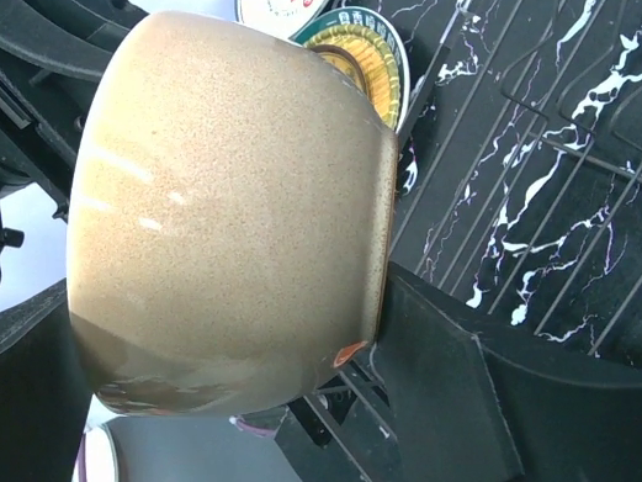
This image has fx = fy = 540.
**Question:** For the slowest grab of the dish rack at [600, 75], should the gripper parked at the right or left edge of the picture be used?
**Answer:** Left

**Question:** Which of the image's two halves, right or left, should you print if you want the part of the dish rack at [600, 75] in the print?
**Answer:** Right

